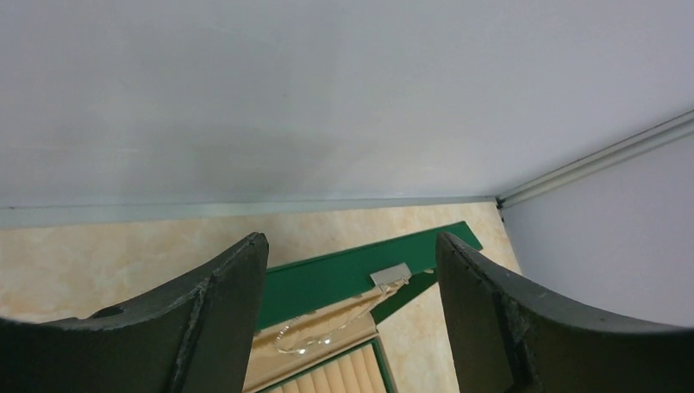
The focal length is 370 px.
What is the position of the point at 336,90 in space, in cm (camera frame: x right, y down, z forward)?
(-0.8, -8.1, 28.6)

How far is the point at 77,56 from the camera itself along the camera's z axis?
0.193m

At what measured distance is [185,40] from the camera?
20.2 cm

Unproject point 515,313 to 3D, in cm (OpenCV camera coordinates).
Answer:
(3.6, 2.5, 7.8)

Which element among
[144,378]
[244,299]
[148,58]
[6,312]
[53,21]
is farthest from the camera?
[6,312]

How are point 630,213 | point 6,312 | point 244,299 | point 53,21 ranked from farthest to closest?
point 630,213, point 6,312, point 53,21, point 244,299

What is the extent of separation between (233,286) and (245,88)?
0.594 feet

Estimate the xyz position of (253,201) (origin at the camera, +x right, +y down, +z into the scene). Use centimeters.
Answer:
(-11.3, 0.6, 45.2)

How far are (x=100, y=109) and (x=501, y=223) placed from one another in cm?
71.9

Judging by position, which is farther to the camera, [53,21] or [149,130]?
[149,130]

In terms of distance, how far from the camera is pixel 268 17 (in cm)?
20.2

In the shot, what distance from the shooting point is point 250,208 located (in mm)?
448

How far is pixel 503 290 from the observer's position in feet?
0.288

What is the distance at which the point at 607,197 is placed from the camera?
0.691 m

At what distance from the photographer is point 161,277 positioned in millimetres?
363

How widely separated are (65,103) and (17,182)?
11.5cm

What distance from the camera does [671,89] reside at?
471 mm

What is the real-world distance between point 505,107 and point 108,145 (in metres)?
0.371

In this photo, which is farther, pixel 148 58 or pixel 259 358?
pixel 259 358

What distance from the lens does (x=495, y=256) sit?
70.6 centimetres

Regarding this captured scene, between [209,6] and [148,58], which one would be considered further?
[148,58]

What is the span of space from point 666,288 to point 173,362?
31.97 inches

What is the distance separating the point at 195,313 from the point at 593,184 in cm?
80.7
